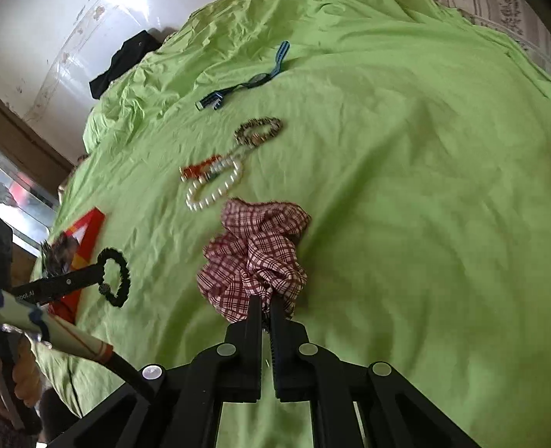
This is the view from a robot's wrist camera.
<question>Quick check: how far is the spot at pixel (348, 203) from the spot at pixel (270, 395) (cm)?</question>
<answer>approximately 13.6 cm</answer>
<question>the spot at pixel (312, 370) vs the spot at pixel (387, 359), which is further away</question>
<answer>the spot at pixel (387, 359)</answer>
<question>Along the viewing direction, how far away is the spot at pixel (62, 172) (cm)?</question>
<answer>approximately 95.4 cm</answer>
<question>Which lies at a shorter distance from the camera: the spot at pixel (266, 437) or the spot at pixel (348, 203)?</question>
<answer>the spot at pixel (266, 437)</answer>
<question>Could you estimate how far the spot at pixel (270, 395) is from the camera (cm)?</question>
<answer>approximately 11.0 cm</answer>
